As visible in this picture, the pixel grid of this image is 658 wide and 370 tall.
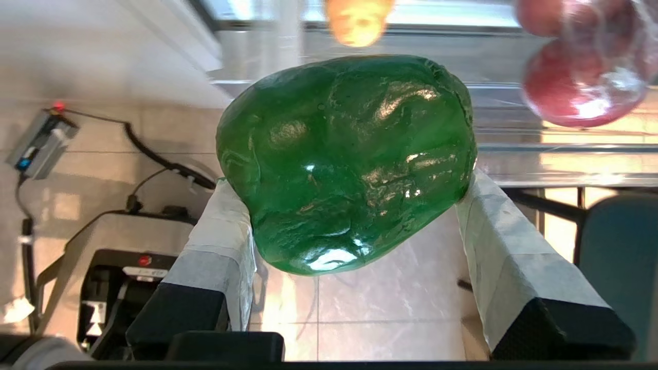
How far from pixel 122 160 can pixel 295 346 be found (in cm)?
89.1

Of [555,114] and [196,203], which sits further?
[196,203]

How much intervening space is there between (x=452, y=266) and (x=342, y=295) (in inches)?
16.28

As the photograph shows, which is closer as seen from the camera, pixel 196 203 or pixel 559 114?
pixel 559 114

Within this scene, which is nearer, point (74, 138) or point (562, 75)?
point (562, 75)

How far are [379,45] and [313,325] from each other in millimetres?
1034

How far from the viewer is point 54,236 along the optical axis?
1140 mm

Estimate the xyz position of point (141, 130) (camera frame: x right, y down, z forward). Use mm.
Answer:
(-653, -191, 1131)

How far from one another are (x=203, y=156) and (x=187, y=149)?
0.057 metres

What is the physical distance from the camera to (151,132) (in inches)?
44.68

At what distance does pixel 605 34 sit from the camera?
28.3cm

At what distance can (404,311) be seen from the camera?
3.921 ft

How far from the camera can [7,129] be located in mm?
1091

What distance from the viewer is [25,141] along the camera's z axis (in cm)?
106.4

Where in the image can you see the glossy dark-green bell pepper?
[344,159]

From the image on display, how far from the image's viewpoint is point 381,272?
46.53 inches

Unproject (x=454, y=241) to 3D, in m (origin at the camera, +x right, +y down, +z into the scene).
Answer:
(0.445, 0.201, 1.187)

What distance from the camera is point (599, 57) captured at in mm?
282
